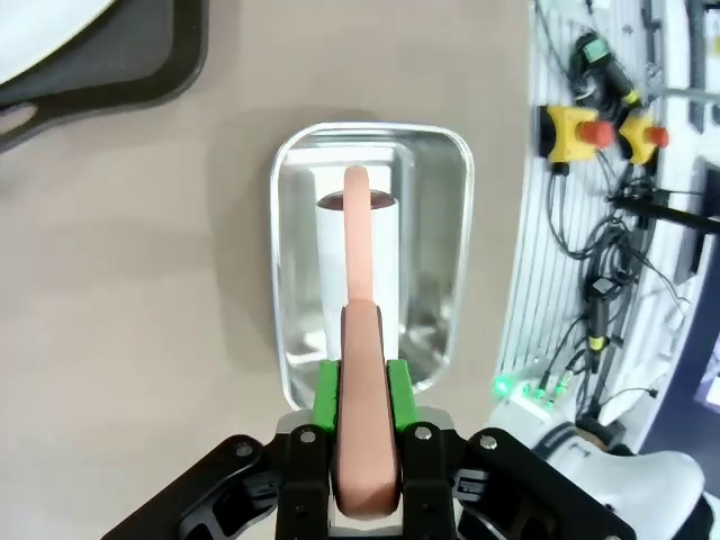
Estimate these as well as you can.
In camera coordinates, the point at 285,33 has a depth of 22.1 cm.
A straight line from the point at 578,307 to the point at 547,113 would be 39.4 cm long.
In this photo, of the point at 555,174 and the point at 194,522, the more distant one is the point at 555,174.
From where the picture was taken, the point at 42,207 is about 19.2 cm away.
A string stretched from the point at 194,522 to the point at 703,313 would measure 101.6 cm.
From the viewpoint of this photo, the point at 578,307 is 71.5 cm away.
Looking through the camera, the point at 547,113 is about 50.4 cm away.
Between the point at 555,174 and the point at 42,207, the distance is 62.6 cm.
